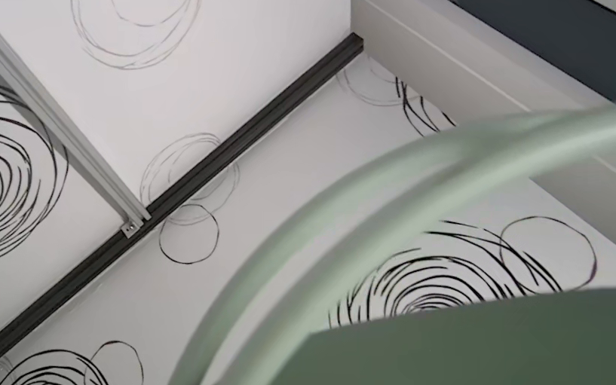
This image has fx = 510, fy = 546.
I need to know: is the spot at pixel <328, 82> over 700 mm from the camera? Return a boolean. true
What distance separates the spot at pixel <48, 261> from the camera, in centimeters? 83.0 cm
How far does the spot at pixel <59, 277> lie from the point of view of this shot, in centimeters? 87.8 cm
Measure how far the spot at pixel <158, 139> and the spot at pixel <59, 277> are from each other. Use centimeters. 32.3 cm
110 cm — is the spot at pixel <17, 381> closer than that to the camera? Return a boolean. true
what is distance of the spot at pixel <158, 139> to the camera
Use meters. 0.841 m
